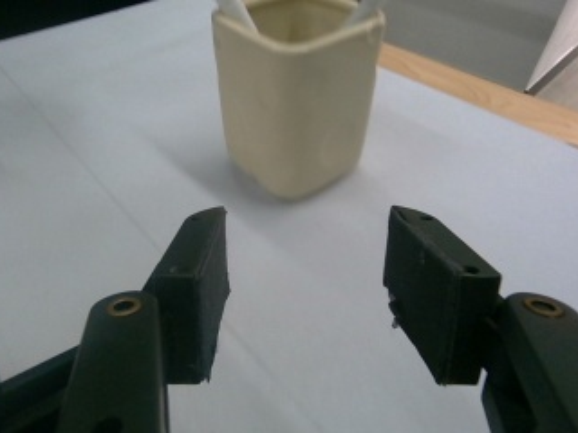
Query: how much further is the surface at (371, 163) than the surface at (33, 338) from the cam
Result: 11 cm
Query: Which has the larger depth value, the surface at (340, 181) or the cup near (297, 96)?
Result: the surface at (340, 181)
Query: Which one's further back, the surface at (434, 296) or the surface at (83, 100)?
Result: the surface at (83, 100)
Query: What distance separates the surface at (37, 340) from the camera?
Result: 19 cm
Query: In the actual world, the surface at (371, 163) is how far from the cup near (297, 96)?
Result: 11 cm
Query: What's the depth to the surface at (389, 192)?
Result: 28 cm
